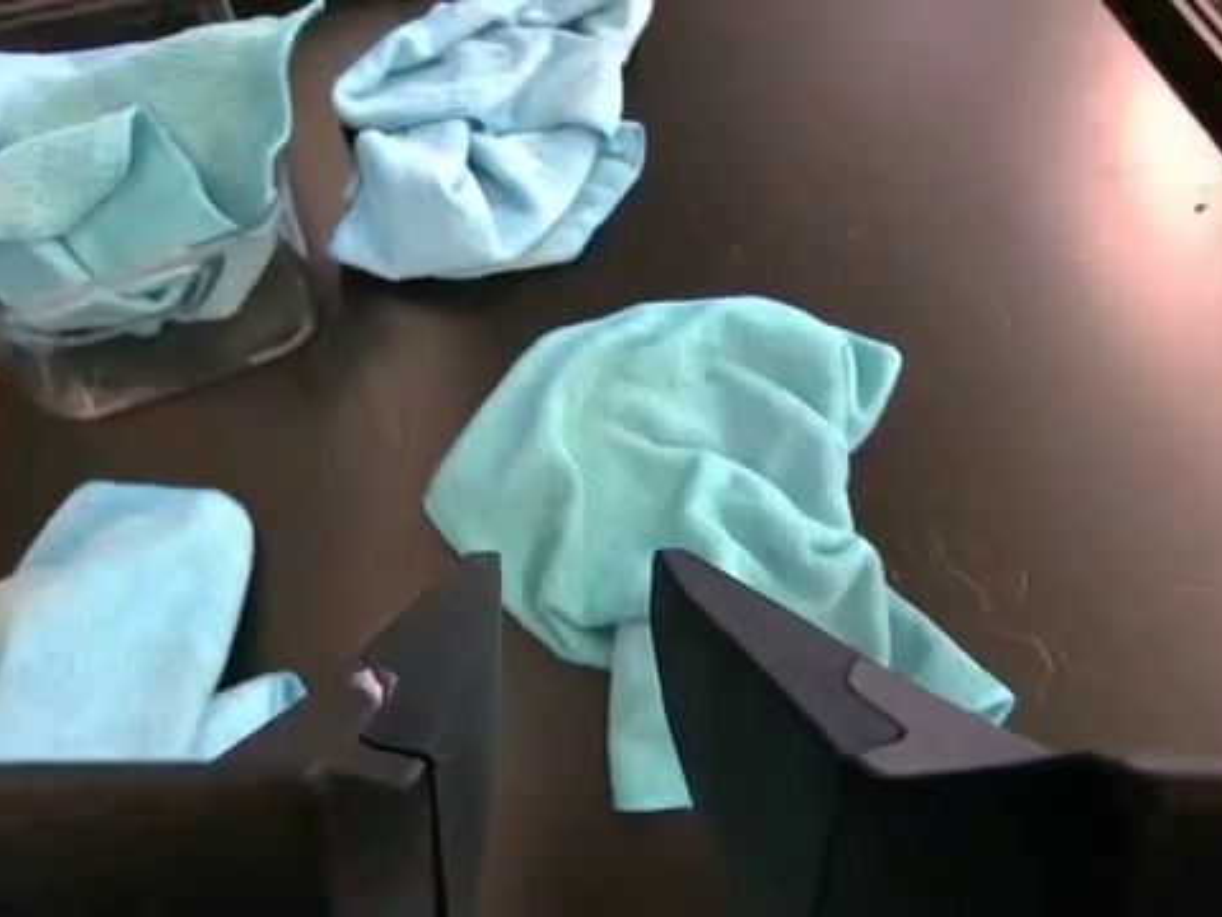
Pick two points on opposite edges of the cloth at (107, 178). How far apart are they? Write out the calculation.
True size ≈ 12.8 cm
Opposite edges: (93, 52), (124, 323)
Size in the image = √((124 − 93)² + (323 − 52)²) = 273 px
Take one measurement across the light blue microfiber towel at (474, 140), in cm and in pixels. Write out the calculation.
True size ≈ 15.6 cm
Opposite edges: (357, 140), (642, 140)
Size in the image = 642 − 357 = 285 px
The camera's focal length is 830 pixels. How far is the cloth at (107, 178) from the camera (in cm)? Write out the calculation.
Distance from the camera = focal length × true size ÷ size in the image = 830 × 12.8 ÷ 273 = 38.9 cm
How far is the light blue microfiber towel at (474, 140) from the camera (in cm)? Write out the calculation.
Distance from the camera = focal length × true size ÷ size in the image = 830 × 15.6 ÷ 285 = 45.4 cm
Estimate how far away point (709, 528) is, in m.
0.353
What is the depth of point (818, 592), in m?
0.343
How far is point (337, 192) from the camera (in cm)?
47.3
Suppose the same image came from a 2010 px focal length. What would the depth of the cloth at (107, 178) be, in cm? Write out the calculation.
Distance from the camera = focal length × true size ÷ size in the image = 2010 × 12.8 ÷ 273 = 94.2 cm
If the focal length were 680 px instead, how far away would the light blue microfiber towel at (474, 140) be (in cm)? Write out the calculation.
Distance from the camera = focal length × true size ÷ size in the image = 680 × 15.6 ÷ 285 = 37.2 cm
